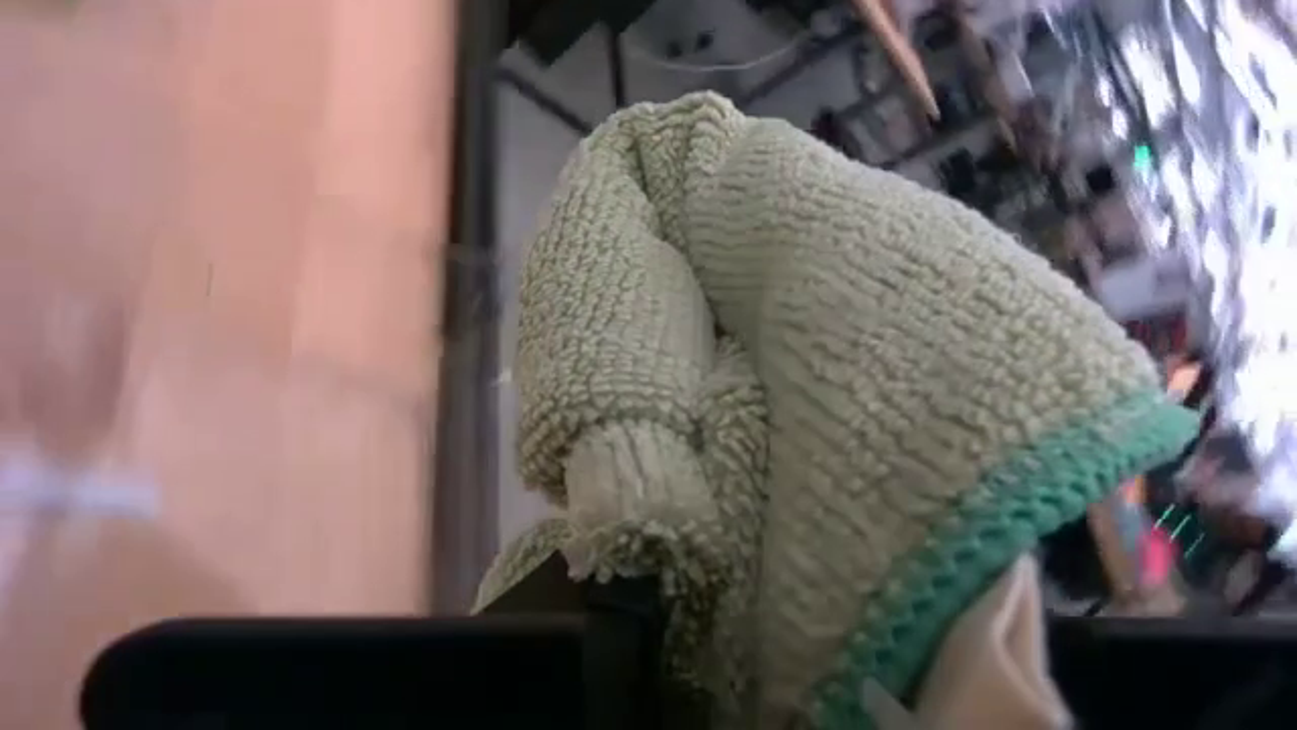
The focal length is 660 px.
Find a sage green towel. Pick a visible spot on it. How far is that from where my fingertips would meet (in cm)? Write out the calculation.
Where the fingertips would meet: at (715, 480), depth: about 10.9 cm
Sage green towel: at (840, 398), depth: about 6.9 cm
Ahead = object depth - fingertip depth = 6.9 - 10.9 = -4.0 cm
Right of the fingertips: about 0.9 cm
Down from the fingertips: about -1.5 cm
Distance = sqrt(ahead^2 + right^2 + down^2) = sqrt((-4.0)^2 + 0.9^2 + (-1.5)^2) = 4.4 cm
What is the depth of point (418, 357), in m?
0.290
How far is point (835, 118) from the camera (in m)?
3.155
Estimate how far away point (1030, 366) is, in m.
0.064
